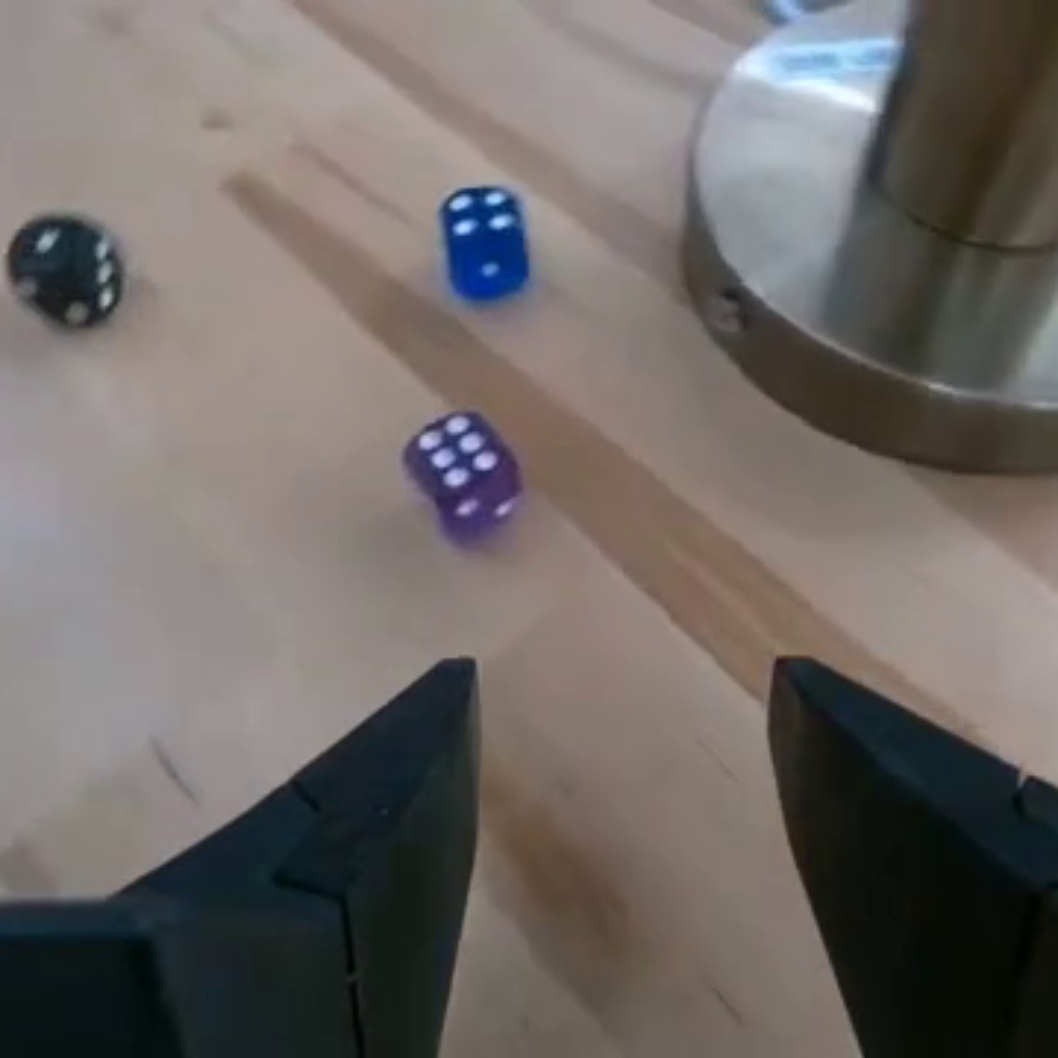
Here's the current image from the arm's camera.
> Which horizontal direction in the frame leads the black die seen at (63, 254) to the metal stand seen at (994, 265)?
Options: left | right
right
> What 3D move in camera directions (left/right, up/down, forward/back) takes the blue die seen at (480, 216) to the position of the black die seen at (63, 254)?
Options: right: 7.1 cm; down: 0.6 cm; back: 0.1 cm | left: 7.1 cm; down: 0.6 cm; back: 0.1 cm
left: 7.1 cm; down: 0.6 cm; back: 0.1 cm
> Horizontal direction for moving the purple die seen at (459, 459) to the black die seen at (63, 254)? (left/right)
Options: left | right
left
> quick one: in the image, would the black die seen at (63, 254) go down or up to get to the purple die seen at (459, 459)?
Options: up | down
down
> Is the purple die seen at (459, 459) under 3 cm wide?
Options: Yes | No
Yes
